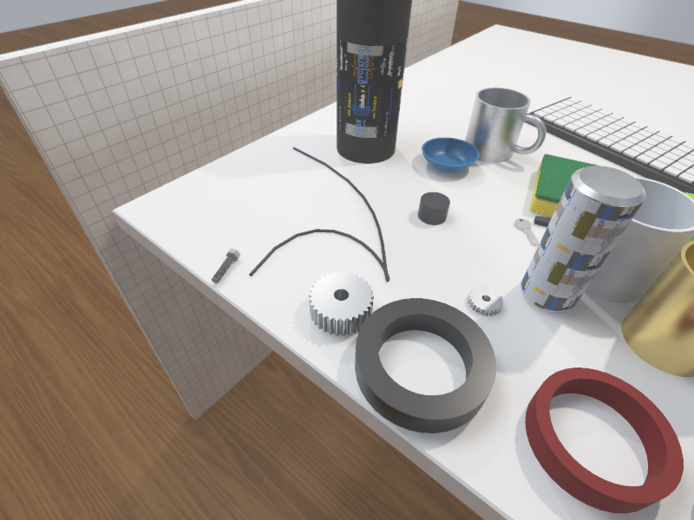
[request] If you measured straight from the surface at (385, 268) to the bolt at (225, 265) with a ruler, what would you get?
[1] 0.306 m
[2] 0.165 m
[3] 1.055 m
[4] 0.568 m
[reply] 2
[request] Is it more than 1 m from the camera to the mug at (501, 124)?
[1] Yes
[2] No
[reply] 2
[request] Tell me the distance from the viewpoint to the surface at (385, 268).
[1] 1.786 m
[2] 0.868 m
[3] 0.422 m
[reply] 3
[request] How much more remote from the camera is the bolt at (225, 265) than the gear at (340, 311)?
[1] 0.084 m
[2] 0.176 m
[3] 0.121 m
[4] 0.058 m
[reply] 4
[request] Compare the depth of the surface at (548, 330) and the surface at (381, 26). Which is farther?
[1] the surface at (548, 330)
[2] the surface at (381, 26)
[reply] 2
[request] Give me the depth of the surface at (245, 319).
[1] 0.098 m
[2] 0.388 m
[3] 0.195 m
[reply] 2
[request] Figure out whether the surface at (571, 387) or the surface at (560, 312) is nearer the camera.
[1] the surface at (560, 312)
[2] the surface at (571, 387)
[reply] 2
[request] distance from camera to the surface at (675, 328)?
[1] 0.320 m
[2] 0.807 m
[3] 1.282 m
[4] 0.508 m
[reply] 1
